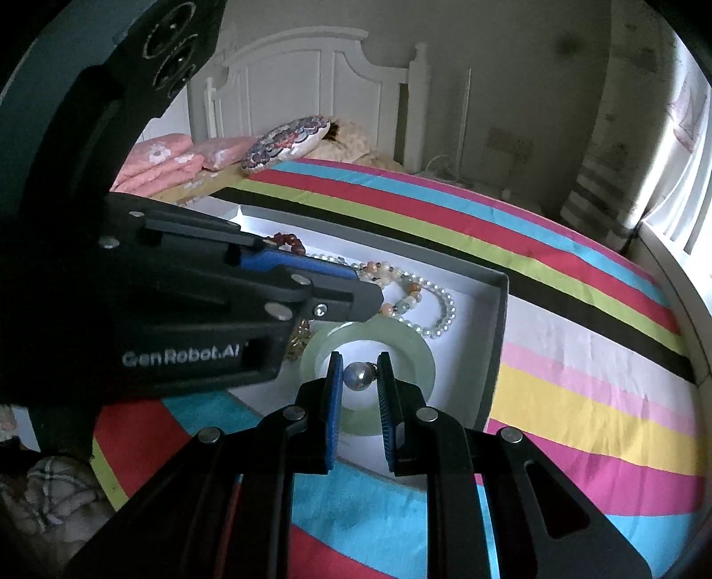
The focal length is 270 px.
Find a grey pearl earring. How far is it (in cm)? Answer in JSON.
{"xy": [358, 377], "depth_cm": 11.7}
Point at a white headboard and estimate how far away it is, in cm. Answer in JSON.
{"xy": [312, 85], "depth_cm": 102.2}
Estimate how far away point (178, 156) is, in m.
0.974
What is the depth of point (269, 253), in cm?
11.1
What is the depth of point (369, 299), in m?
0.121
